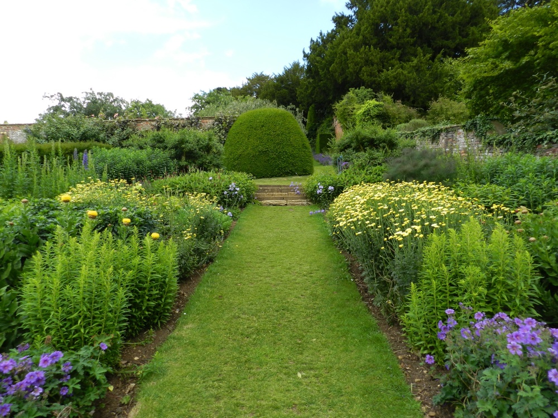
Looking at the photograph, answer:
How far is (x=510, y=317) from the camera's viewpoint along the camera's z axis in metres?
2.16

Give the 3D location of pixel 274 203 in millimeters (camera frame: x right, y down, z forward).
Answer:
(-139, -155, 9469)

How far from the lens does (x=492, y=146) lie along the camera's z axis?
379 inches

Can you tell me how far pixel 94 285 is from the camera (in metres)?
2.32

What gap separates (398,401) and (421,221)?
186cm

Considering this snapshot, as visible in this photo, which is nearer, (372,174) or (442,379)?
(442,379)

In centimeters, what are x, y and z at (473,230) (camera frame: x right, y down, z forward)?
(164, 18, 272)

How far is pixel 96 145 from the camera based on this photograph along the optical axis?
1319cm

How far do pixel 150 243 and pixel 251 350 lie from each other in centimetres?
143

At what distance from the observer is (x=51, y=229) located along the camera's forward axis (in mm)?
3254

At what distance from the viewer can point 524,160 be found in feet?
17.6

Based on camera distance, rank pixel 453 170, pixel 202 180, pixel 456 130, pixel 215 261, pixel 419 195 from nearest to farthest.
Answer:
pixel 419 195 < pixel 215 261 < pixel 453 170 < pixel 202 180 < pixel 456 130

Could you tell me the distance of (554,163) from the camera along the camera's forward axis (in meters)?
4.91

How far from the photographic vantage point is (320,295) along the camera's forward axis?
158 inches

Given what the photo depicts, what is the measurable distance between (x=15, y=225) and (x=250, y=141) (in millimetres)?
9825

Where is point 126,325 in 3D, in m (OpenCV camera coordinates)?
(-1.40, 1.08, 2.98)

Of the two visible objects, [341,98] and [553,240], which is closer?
[553,240]

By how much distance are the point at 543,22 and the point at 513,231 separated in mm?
11053

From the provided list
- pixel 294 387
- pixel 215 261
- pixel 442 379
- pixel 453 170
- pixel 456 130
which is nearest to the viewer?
pixel 442 379

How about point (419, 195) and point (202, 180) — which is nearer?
point (419, 195)

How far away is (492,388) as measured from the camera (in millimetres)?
1589

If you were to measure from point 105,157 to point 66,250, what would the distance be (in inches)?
315

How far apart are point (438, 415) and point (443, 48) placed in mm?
26801
